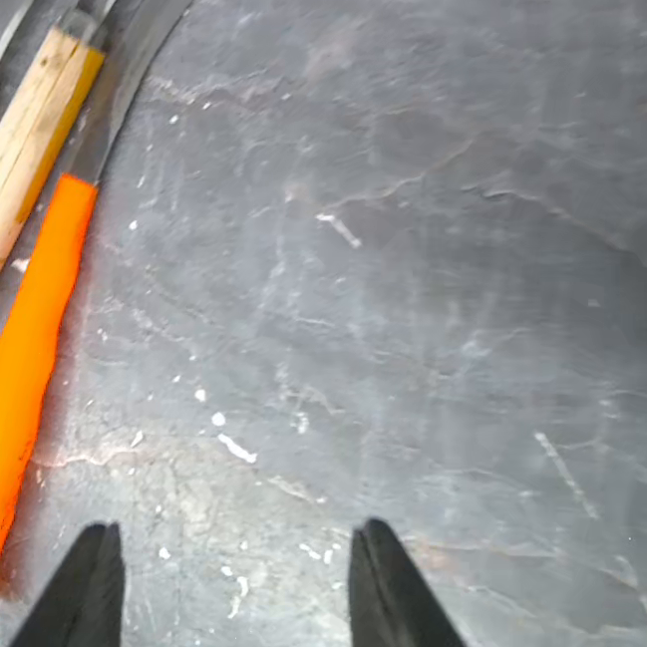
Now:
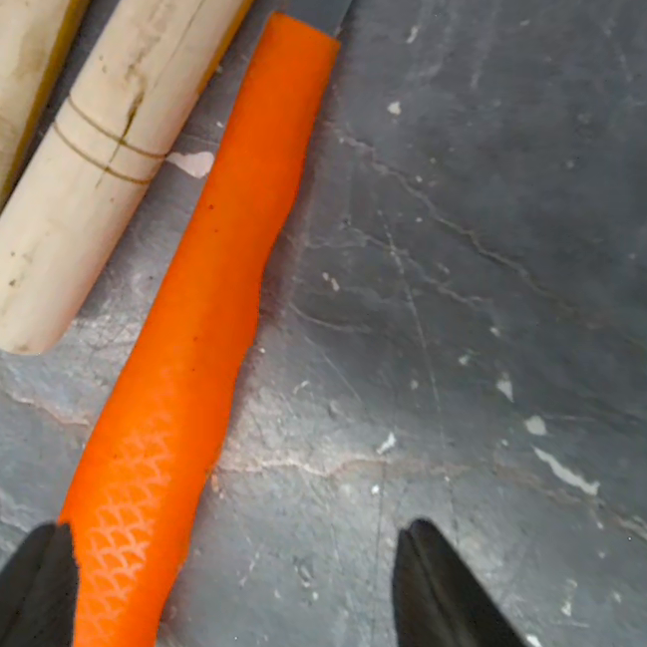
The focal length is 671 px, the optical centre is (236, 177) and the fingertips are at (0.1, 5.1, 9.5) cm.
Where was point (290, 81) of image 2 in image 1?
[68, 213]
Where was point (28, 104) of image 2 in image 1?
out of view
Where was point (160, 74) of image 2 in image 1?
out of view
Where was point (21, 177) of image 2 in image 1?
out of view
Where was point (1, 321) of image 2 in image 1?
out of view
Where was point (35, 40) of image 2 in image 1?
out of view
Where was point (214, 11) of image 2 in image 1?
[19, 176]
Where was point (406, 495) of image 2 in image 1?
[148, 474]
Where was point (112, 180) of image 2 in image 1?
out of view
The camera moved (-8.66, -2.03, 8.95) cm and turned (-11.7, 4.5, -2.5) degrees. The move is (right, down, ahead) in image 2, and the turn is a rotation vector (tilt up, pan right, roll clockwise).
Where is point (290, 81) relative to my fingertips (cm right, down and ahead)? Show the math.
In image 1: (68, 213)
Lens distortion: small
Without the rotation = (68, 213) rotated by (11.7, -4.5, 2.5) degrees = (10, 66)
Disparity in x = 10 - 290 = -280 px
Pixels from centre = 10 - 236 = -226 px
Depth = (focal length × move right - pixels from centre × move ahead) / disparity = (671 × (-8.66) - (-226) × 8.95) / (-280) = (-5810.86 - (-2022.7)) / (-280) = -3788.16 / (-280) = 13.5 cm
Right of the camera = (x - centre x) × depth / focal length = (290 - 236) × 13.5 / 671 = 1.1 cm
Down from the camera = (y - centre y) × depth / focal length = (81 - 177) × 13.5 / 671 = -1.9 cm
From the fingertips = (right, down, depth) - fingertips = (1.1, -1.9, 13.5) - (0.1, 5.1, 9.5) = (1.0, -7.0, 4.0) cm
Would closing now pinch that exact spot? no
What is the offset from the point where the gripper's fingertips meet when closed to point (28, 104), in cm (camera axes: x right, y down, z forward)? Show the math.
In image 1: out of view, so can't triangulate
Estimated depth ≈ 14.2 cm
Right of the camera = (x - centre x) × depth / focal length = (28 - 236) × 14.2 / 671 = -4.4 cm
Down from the camera = (y - centre y) × depth / focal length = (104 - 177) × 14.2 / 671 = -1.5 cm
From the fingertips = (right, down, depth) - fingertips = (-4.4, -1.5, 14.2) - (0.1, 5.1, 9.5) = (-4.5, -6.6, 4.7) cm
Would closing now pinch that exact spot? no
